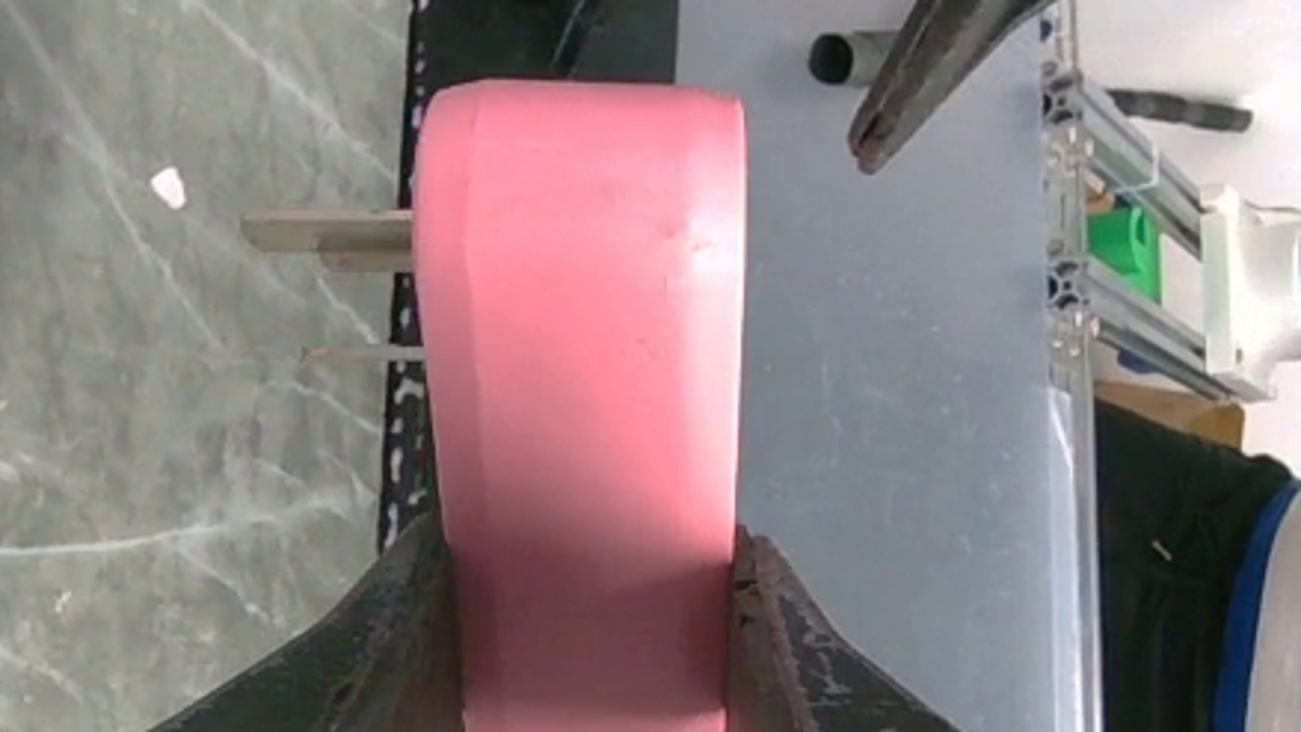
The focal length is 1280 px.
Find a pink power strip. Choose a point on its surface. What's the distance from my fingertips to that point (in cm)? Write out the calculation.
Where the fingertips would meet: pixel (608, 553), depth ≈ 14.9 cm
Pink power strip: pixel (582, 173), depth ≈ 11.3 cm
Forward = object depth − fingertip depth = 11.3 − 14.9 = -3.6 cm
Right of the fingertips ≈ -0.1 cm
Down from the fingertips ≈ -3.8 cm
Distance = √(forward² + right² + down²) = √((-3.6)² + (-0.1)² + (-3.8)²) = 5.2 cm
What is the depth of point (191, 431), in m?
0.317
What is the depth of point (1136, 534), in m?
0.999
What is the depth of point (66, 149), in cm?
29.7
